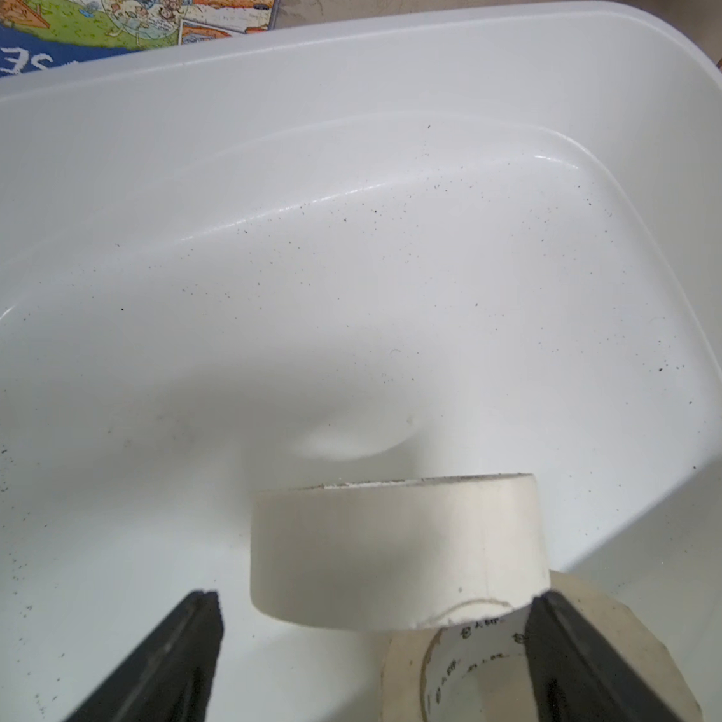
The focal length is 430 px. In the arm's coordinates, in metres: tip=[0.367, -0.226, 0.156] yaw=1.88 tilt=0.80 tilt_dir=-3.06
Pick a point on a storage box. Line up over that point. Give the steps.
Storage box: pixel (383, 39)
Where the gripper would land: (365, 594)
Gap right in the picture ≈ 0.007 m
Gap up in the picture ≈ 0.206 m
Picture right, in the arm's axes = (cos(yaw), sin(yaw)) = (cos(1.88), sin(1.88)) = (-0.304, 0.953)
Picture up, in the arm's axes = (-sin(yaw), cos(yaw)) = (-0.953, -0.304)
Move = gap right × picture right + gap up × picture up = 0.007 × (-0.304, 0.953) + 0.206 × (-0.953, -0.304) = (-0.198, -0.056) m
Goal = tip + move = (0.367, -0.226) + (-0.198, -0.056) = (0.169, -0.282) m
Length of the move = √((-0.198)² + (-0.056)²) = 0.206 m
Already lined up (within 0.02 m)? 0.206 ≥ 0.02, so no
